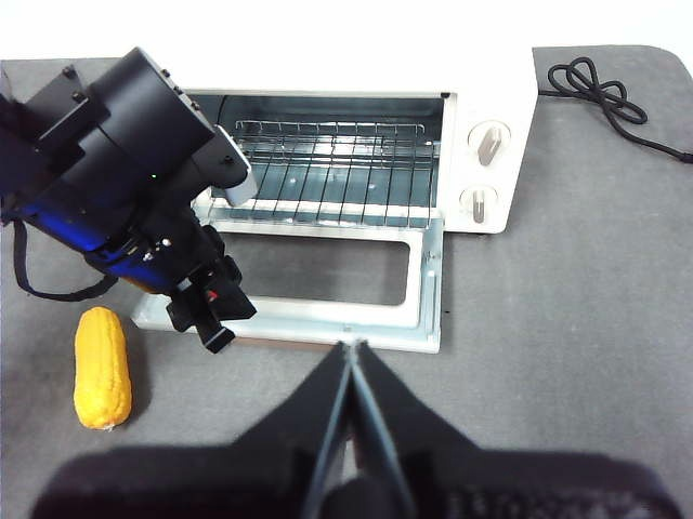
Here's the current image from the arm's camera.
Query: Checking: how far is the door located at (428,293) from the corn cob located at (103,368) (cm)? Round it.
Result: Looks like 31 cm.
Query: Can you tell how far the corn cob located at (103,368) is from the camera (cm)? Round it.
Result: About 44 cm.
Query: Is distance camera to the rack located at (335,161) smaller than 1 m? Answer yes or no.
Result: yes
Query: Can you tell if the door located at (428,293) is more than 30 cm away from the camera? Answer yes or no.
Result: yes
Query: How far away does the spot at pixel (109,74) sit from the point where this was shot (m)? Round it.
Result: That's 0.28 m.
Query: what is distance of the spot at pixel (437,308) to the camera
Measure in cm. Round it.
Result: I'd estimate 48 cm.
